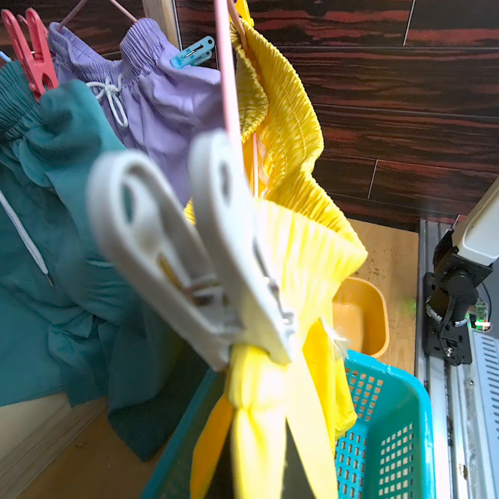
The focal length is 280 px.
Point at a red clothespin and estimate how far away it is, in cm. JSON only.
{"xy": [34, 56], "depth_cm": 21.2}
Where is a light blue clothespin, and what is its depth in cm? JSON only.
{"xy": [193, 53], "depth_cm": 32.4}
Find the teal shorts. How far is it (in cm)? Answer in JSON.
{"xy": [17, 215], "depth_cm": 31.6}
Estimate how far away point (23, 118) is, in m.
0.234
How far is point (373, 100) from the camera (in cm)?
64.0
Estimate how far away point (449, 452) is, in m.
0.378
